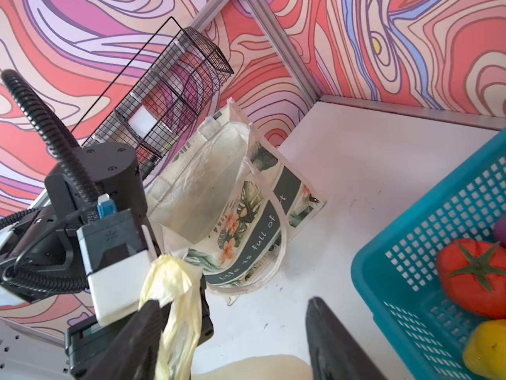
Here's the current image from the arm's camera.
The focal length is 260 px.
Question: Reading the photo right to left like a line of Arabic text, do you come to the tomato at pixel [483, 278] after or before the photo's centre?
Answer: before

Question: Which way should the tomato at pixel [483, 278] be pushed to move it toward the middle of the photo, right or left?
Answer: left

